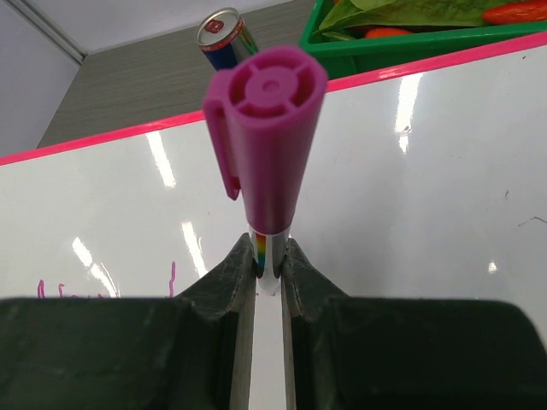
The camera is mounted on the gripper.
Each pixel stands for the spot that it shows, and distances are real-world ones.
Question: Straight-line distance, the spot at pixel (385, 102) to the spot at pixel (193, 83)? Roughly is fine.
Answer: 17 inches

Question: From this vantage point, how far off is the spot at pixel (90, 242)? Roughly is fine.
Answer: 9 inches

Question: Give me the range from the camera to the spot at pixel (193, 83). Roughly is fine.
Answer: 21 inches

